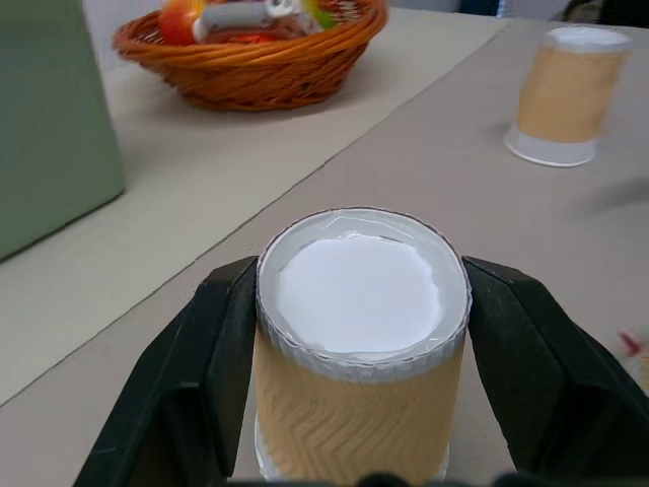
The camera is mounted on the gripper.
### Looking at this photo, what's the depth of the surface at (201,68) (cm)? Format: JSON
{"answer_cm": 31.5}

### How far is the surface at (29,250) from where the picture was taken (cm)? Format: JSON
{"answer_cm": 24.4}

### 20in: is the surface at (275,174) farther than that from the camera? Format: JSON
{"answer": false}

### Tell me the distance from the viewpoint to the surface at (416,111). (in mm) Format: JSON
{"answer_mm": 374}

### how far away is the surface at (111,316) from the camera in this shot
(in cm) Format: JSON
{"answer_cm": 20.1}

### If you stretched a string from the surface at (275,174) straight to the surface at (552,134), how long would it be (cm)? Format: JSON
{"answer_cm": 20.2}

